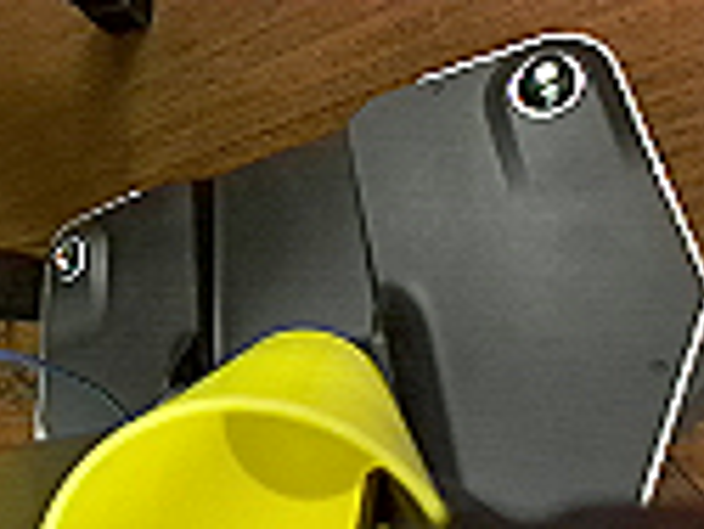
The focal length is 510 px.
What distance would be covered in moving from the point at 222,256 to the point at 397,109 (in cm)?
24.7

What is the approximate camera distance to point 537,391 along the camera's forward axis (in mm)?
379

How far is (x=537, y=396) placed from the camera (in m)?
0.378

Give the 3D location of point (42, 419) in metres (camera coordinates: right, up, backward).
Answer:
(-0.352, -0.176, -0.559)

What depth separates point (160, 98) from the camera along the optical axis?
32.24 inches

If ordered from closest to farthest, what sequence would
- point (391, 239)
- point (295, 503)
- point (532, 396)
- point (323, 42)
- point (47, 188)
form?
point (295, 503)
point (532, 396)
point (391, 239)
point (323, 42)
point (47, 188)

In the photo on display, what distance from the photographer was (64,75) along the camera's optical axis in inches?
35.05

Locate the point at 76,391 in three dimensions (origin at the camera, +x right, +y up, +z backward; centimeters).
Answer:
(-30.6, -14.1, -54.9)

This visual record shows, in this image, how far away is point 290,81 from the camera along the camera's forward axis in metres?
0.712

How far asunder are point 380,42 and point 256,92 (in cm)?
19.1

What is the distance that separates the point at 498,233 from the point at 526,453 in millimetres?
169

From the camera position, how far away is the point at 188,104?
78.8 centimetres

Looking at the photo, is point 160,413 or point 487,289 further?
point 487,289

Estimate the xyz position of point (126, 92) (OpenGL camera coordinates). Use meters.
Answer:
(-0.386, 0.295, -0.852)

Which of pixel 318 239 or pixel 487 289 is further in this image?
pixel 318 239

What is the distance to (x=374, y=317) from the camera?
17.16 inches

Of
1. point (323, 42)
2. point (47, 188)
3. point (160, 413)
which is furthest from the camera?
point (47, 188)

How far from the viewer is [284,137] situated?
26.39 inches

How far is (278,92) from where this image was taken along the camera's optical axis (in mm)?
711

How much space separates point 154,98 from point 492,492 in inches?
30.09

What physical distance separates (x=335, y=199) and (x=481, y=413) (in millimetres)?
262

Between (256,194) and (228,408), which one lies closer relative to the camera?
(228,408)

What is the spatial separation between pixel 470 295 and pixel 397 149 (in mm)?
159
